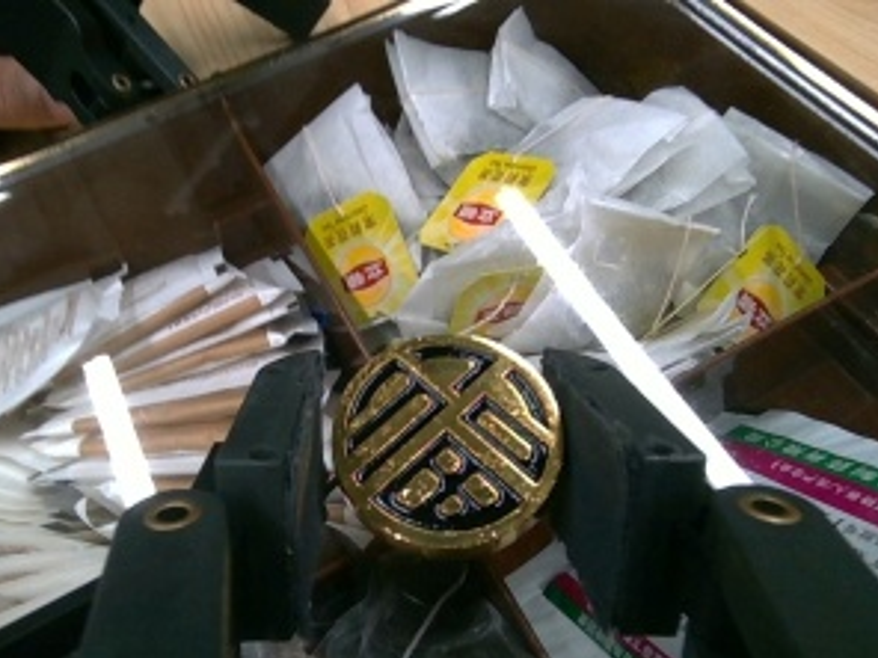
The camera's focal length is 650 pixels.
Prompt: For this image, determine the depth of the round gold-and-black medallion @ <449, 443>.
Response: 8.9 cm

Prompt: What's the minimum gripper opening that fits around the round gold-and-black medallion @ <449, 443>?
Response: 3.1 cm

